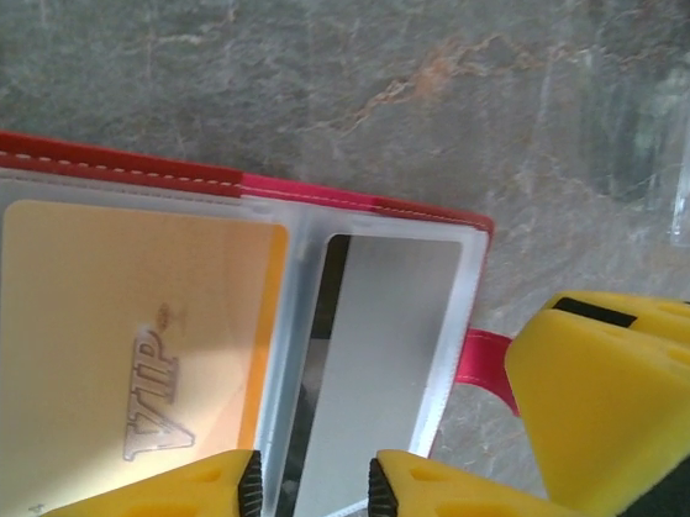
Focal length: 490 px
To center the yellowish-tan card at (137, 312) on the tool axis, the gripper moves 1.3 in to the left and 1.1 in up.
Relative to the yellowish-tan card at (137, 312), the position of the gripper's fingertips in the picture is lower.
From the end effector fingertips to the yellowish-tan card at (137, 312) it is 1.8 in.
